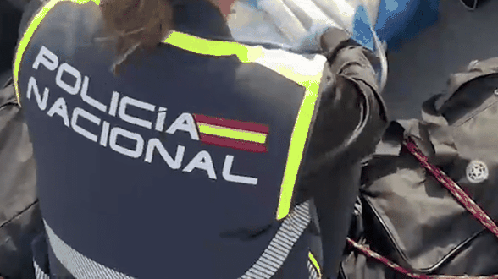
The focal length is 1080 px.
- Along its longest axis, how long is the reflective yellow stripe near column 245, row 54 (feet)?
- Approx. 1.4 ft.
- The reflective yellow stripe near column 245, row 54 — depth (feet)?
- Approx. 5.1 ft.
